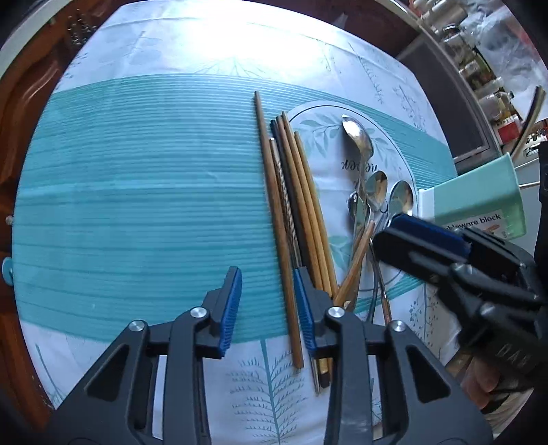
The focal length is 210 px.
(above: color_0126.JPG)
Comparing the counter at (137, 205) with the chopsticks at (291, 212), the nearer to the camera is the counter.
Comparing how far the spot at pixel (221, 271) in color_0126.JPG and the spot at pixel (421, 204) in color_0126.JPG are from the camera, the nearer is the spot at pixel (221, 271) in color_0126.JPG.
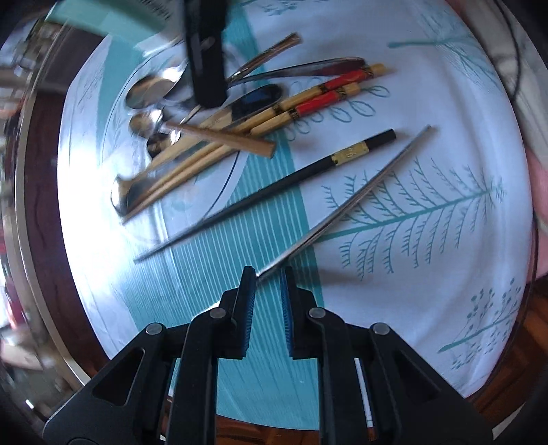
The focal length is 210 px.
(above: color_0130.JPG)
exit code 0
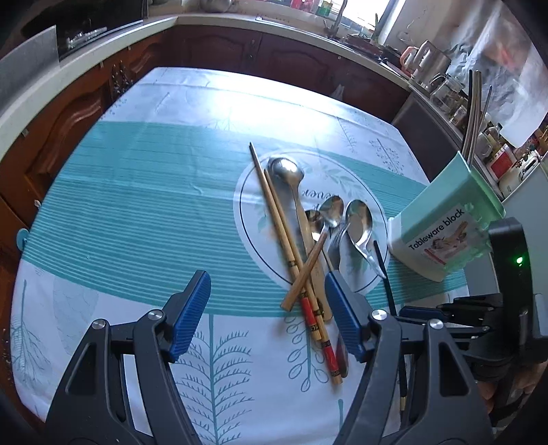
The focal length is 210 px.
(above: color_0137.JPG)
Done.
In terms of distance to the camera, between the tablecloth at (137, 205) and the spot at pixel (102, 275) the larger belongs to the tablecloth at (137, 205).
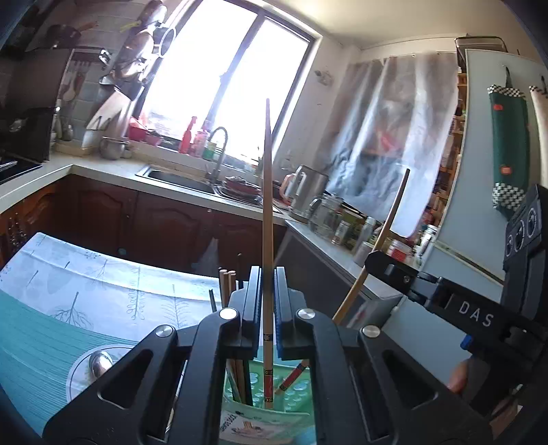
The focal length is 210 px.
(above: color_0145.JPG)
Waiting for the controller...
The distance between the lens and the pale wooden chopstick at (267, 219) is 12 cm.
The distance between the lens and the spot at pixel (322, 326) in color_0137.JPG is 16 cm.
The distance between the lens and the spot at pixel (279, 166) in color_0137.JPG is 25 cm.
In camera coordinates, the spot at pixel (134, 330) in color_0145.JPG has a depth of 28 cm.
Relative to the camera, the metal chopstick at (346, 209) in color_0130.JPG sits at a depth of 10 cm.
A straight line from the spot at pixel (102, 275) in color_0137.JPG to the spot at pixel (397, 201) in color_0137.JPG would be 40 cm long.
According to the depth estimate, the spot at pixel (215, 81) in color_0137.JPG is 36 cm from the camera.
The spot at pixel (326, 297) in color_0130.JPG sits 11 cm from the camera.
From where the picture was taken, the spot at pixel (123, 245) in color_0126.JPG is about 12 cm away.
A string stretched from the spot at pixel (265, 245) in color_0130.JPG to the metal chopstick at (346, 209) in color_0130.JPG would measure 5 cm.
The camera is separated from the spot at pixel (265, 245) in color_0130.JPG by 12 cm.
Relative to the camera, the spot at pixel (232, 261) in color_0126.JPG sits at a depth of 14 cm.
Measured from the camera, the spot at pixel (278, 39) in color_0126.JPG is 21 cm away.
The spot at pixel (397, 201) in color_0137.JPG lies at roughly 30 cm from the camera.
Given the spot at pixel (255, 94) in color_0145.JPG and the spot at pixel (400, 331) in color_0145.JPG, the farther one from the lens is the spot at pixel (255, 94) in color_0145.JPG.
